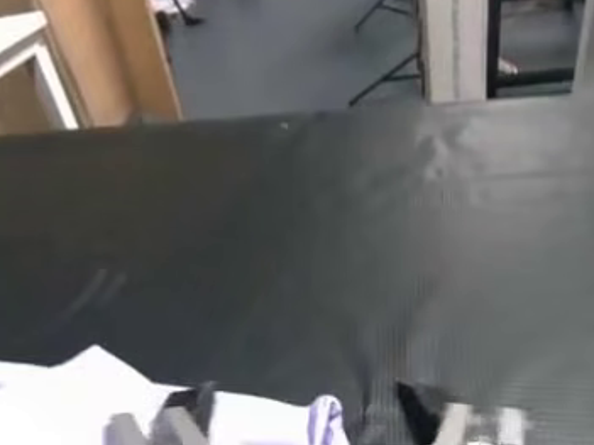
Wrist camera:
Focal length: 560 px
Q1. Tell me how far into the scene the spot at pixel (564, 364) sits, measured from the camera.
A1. 10.3 inches

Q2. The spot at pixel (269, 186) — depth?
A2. 17.2 inches

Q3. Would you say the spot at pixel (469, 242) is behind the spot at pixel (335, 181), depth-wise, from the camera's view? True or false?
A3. False

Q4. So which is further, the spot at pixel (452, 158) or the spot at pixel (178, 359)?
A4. The spot at pixel (452, 158)

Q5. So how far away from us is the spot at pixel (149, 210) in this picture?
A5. 17.2 inches

